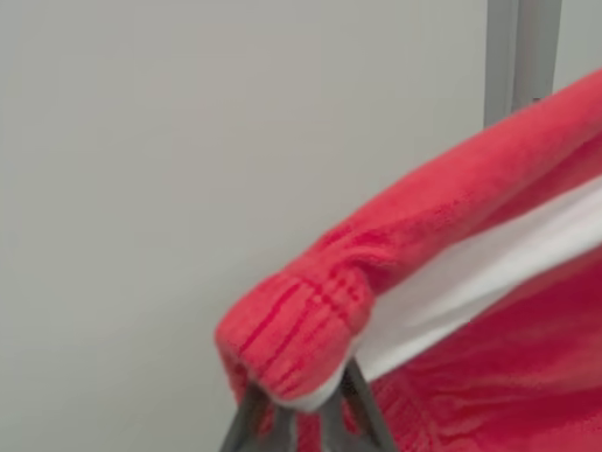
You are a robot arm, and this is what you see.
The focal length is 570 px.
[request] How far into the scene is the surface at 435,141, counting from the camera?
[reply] Around 394 millimetres.
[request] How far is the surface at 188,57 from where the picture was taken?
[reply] Around 304 millimetres.
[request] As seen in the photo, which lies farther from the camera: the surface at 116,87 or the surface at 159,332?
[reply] The surface at 159,332.
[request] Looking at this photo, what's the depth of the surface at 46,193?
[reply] Around 302 millimetres.
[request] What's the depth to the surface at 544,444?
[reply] Around 173 millimetres.
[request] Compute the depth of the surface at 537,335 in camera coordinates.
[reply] Around 162 millimetres.
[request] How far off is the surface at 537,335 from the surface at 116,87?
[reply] Around 231 millimetres.
